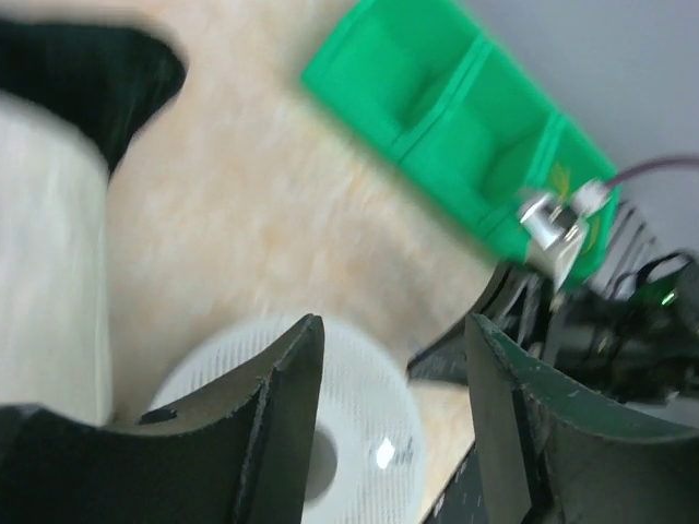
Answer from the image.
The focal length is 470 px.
**If the hand keeps moving straight where it points, how far until the fingertips are level with the white perforated plastic spool, in centimeters?**
About 5.1 cm.

**Need the left-right offset of the white perforated plastic spool wrt the fingertips. I need it in centimeters.**
Left by 1.9 cm.

